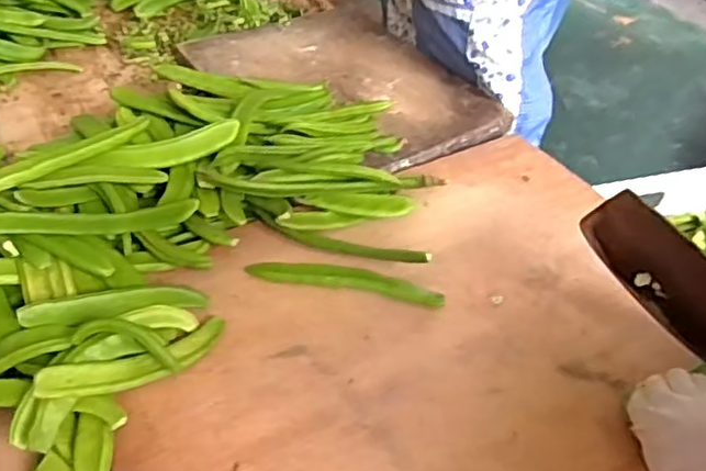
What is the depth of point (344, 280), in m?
0.694
